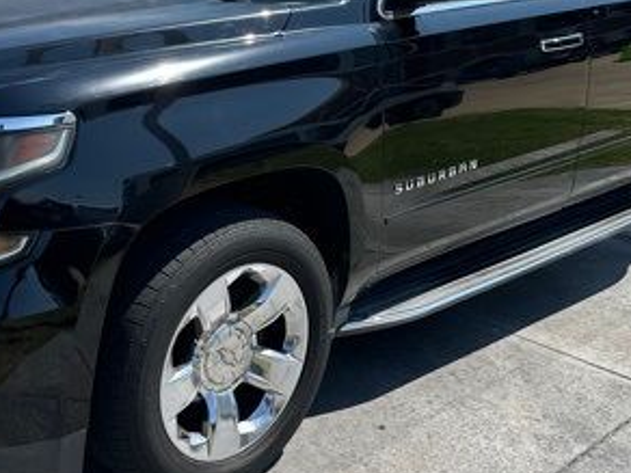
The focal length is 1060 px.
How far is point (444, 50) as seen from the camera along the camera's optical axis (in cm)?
346

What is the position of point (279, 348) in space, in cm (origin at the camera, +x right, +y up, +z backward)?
(-11, -34, -320)

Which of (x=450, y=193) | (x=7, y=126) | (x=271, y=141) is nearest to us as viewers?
(x=7, y=126)

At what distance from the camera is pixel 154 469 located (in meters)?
2.86

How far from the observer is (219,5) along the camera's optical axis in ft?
10.2

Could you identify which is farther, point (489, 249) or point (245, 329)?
point (489, 249)

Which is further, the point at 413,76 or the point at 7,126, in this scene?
the point at 413,76

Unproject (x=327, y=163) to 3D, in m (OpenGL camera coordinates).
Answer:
(0.03, 0.22, -3.11)

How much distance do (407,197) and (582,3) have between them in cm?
123

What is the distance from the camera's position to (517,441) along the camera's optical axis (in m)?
3.63

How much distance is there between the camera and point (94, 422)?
2.75m

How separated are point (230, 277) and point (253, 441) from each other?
1.90 ft

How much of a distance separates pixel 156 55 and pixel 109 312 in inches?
26.5

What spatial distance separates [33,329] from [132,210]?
37 cm

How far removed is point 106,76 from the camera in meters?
2.57

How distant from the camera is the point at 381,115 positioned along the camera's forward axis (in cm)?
327

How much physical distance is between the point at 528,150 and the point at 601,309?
1.18m

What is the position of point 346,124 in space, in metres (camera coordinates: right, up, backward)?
(0.09, 0.33, -3.14)

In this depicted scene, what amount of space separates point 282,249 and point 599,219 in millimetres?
2113

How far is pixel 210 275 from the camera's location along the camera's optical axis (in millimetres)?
2806

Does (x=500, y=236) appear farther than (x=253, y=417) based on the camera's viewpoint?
Yes

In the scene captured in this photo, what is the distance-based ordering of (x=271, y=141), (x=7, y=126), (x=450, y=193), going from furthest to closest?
(x=450, y=193)
(x=271, y=141)
(x=7, y=126)

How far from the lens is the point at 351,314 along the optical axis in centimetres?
351
